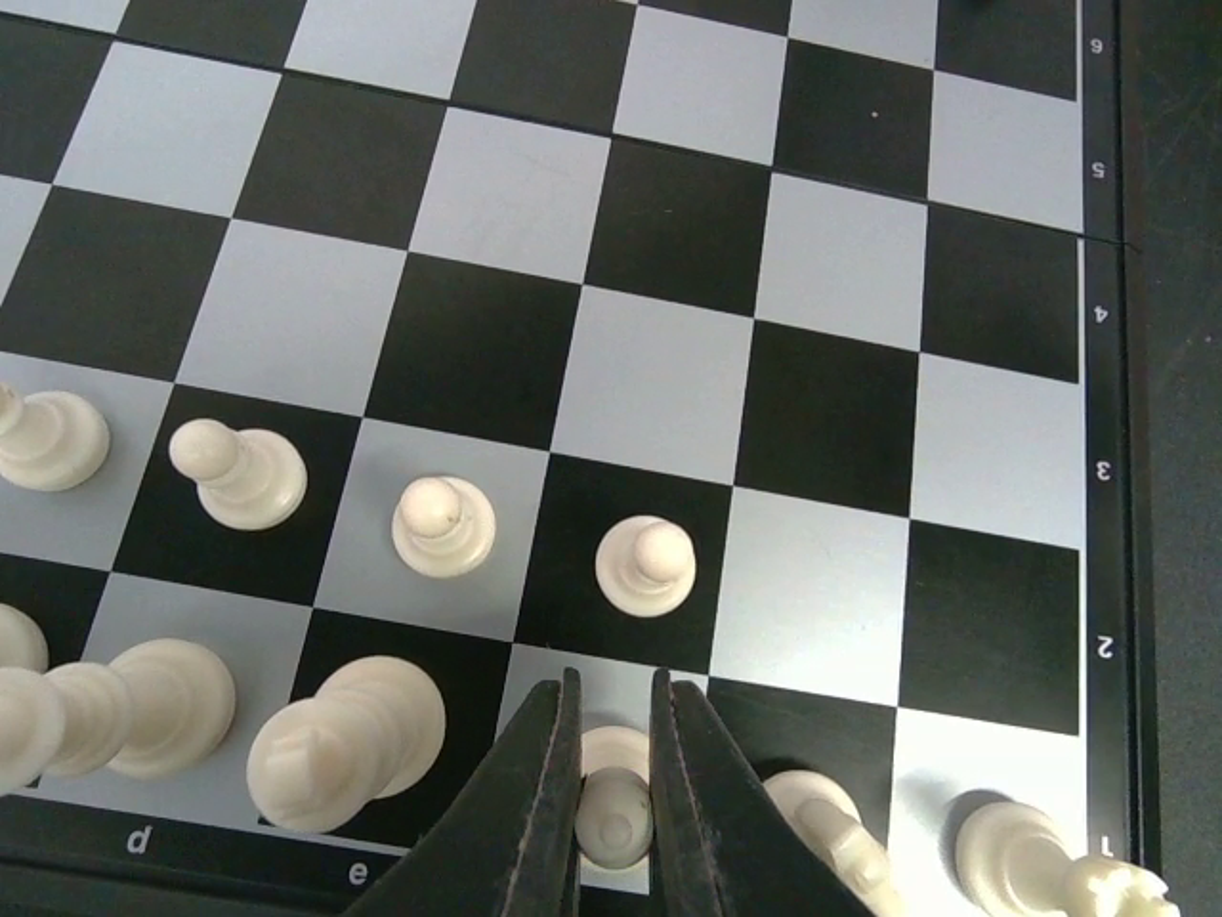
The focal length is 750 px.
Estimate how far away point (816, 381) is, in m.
0.133
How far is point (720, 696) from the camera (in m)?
0.118
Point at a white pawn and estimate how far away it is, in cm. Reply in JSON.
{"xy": [249, 472], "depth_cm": 11.0}
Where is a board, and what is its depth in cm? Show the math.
Pixel: (753, 272)
Endpoints: (109, 458), (1127, 458)
Size in pixels = 1127 - 109 = 1018 px
Physical size ≈ 17.6 cm
Distance from the camera = focal length * physical size / size in pixels = 750 * 17.6 / 1018 = 13.0 cm
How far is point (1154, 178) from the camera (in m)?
0.172
